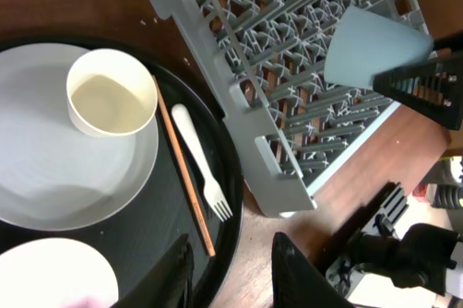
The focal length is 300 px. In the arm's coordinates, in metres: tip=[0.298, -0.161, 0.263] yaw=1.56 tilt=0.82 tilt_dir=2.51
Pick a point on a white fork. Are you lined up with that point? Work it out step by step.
White fork: at (212, 191)
Going straight down, the gripper lands at: (101, 210)
Offset right in the image ~ 0.136 m
Offset up in the image ~ 0.022 m
Image right, in the arm's axes = (cos(yaw), sin(yaw)) = (cos(1.56), sin(1.56)) = (0.011, 1.000)
Image up, in the arm's axes = (-sin(yaw), cos(yaw)) = (-1.000, 0.011)
Move = offset right * image right + offset up * image up = 0.136 * (0.011, 1.000) + 0.022 * (-1.000, 0.011) = (-0.021, 0.136) m
Goal = tip + move = (0.298, -0.161) + (-0.021, 0.136) = (0.277, -0.025) m
Distance to move = sqrt((-0.021)**2 + 0.136**2) = 0.138 m
Lined up (within 0.02 m)? 0.138 >= 0.02, so no
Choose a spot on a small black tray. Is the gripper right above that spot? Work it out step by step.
Small black tray: at (133, 237)
Going straight down, the gripper lands at: (101, 210)
Offset right in the image ~ 0.038 m
Offset up in the image ~ -0.031 m
Image right, in the arm's axes = (cos(yaw), sin(yaw)) = (cos(1.56), sin(1.56)) = (0.011, 1.000)
Image up, in the arm's axes = (-sin(yaw), cos(yaw)) = (-1.000, 0.011)
Move = offset right * image right + offset up * image up = 0.038 * (0.011, 1.000) + (-0.031) * (-1.000, 0.011) = (0.031, 0.038) m
Goal = tip + move = (0.298, -0.161) + (0.031, 0.038) = (0.329, -0.123) m
Distance to move = sqrt(0.031**2 + 0.038**2) = 0.049 m
Lined up (within 0.02 m)? 0.049 >= 0.02, so no
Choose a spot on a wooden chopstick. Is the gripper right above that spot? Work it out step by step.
Wooden chopstick: at (208, 243)
Going straight down, the gripper lands at: (101, 210)
Offset right in the image ~ 0.133 m
Offset up in the image ~ -0.044 m
Image right, in the arm's axes = (cos(yaw), sin(yaw)) = (cos(1.56), sin(1.56)) = (0.011, 1.000)
Image up, in the arm's axes = (-sin(yaw), cos(yaw)) = (-1.000, 0.011)
Move = offset right * image right + offset up * image up = 0.133 * (0.011, 1.000) + (-0.044) * (-1.000, 0.011) = (0.045, 0.133) m
Goal = tip + move = (0.298, -0.161) + (0.045, 0.133) = (0.343, -0.028) m
Distance to move = sqrt(0.045**2 + 0.133**2) = 0.140 m
Lined up (within 0.02 m)? 0.140 >= 0.02, so no
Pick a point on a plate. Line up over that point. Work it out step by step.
Plate: at (48, 177)
Going straight down, the gripper lands at: (101, 210)
Offset right in the image ~ -0.051 m
Offset up in the image ~ 0.032 m
Image right, in the arm's axes = (cos(yaw), sin(yaw)) = (cos(1.56), sin(1.56)) = (0.011, 1.000)
Image up, in the arm's axes = (-sin(yaw), cos(yaw)) = (-1.000, 0.011)
Move = offset right * image right + offset up * image up = -0.051 * (0.011, 1.000) + 0.032 * (-1.000, 0.011) = (-0.033, -0.051) m
Goal = tip + move = (0.298, -0.161) + (-0.033, -0.051) = (0.265, -0.212) m
Distance to move = sqrt((-0.033)**2 + (-0.051)**2) = 0.061 m
Lined up before the move (within 0.02 m)? 0.061 >= 0.02, so no
